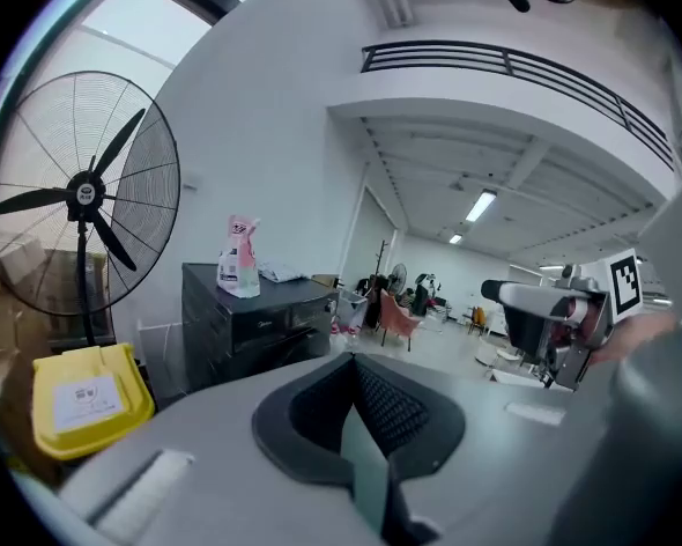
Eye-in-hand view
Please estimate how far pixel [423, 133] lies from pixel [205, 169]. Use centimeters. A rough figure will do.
Just about 210 centimeters.
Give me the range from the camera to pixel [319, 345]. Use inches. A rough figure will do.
32 inches.
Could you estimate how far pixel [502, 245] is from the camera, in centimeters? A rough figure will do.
About 383 centimeters.
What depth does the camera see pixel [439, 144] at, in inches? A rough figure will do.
Close to 62 inches.
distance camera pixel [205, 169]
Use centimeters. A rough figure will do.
Roughly 74 centimeters.
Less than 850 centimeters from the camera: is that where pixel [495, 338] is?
yes
